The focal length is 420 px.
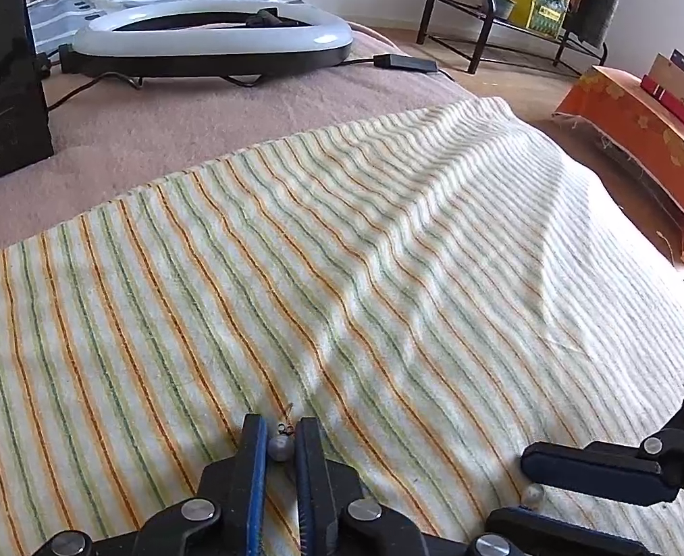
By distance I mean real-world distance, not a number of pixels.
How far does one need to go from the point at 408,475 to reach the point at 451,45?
2.032m

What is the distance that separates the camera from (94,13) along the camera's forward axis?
46.3 cm

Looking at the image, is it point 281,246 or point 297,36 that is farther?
point 297,36

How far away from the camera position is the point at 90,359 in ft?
0.377

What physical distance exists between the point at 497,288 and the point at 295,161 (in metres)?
0.116

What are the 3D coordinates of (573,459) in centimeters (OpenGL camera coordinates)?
(7.8, -5.5, -11.2)

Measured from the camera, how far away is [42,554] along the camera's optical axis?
0.159 ft

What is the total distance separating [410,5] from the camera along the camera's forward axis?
1.729m

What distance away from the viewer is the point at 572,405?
0.147 metres

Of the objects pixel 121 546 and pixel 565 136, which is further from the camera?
pixel 565 136

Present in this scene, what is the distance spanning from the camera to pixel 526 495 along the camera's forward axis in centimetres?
11.7

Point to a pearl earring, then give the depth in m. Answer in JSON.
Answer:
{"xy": [279, 448], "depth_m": 0.110}

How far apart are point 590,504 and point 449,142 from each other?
22.1 centimetres

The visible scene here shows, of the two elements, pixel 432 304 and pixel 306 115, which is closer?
pixel 432 304

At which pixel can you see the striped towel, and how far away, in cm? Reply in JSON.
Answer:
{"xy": [141, 317], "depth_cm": 13.0}

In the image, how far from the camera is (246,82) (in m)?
0.272

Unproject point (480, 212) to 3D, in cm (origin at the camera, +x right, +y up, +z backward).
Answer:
(7.4, 3.6, -21.2)

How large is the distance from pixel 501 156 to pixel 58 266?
0.265 meters

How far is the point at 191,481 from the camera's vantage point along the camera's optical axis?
100 mm
